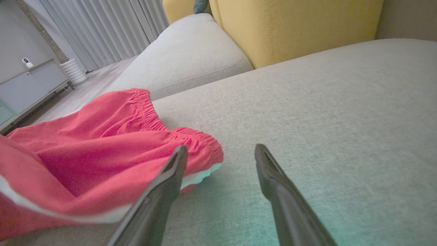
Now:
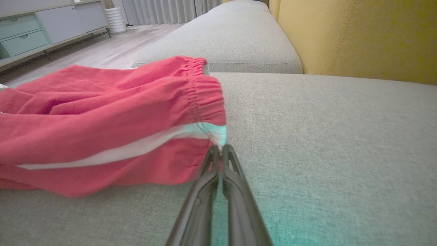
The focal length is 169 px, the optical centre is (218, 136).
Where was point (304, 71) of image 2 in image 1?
[253, 66]
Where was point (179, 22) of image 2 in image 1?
[135, 54]
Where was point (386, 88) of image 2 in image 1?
[315, 61]
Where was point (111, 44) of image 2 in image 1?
[76, 96]
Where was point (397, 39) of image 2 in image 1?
[317, 13]
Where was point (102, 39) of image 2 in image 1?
[66, 94]
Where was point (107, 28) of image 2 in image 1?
[68, 82]
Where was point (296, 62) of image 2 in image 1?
[243, 61]
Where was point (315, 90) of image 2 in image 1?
[252, 85]
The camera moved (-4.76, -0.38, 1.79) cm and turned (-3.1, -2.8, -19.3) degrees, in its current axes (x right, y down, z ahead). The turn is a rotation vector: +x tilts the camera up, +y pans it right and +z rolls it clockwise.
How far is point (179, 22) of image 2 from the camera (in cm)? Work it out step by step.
Match in image 1: (135, 54)
Lens distortion: small
Without the rotation = (135, 54) rotated by (3.1, 2.8, 19.3) degrees = (176, 22)
Parallax in x = 176 - 179 = -3 px, too small to triangulate
Estimated depth ≈ 325.8 cm
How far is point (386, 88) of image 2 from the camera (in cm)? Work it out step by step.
Match in image 1: (315, 61)
Lens distortion: too large to triangulate
Estimated depth ≈ 25.2 cm
